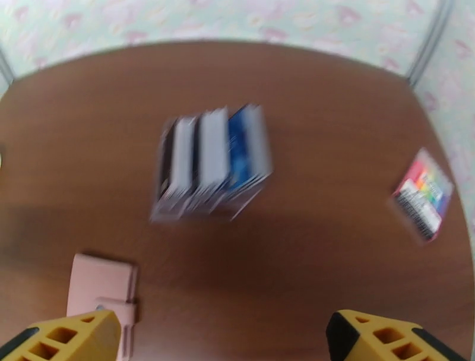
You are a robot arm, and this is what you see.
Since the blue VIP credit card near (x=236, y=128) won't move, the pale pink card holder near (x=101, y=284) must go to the right in the image to meet it.
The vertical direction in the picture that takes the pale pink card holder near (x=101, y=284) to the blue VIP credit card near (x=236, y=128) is up.
